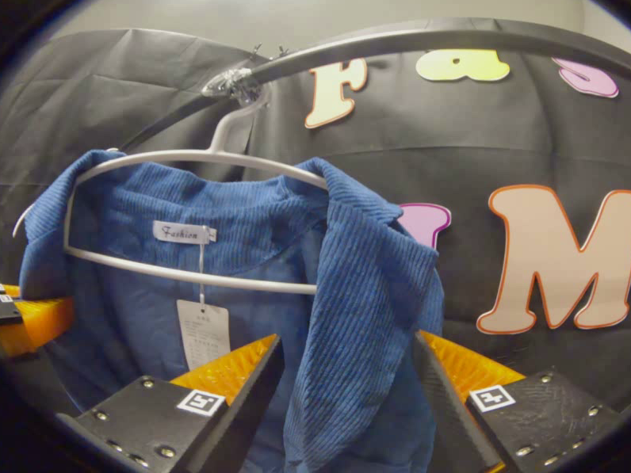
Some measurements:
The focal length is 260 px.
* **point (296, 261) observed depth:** 17.9 cm
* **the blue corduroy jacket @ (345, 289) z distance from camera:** 13.2 cm
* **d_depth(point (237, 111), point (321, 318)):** 4.2 cm
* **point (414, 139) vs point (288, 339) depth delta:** 29.6 cm
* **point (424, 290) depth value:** 15.2 cm
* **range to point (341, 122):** 59.0 cm
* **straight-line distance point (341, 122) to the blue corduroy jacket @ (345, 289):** 58.8 cm
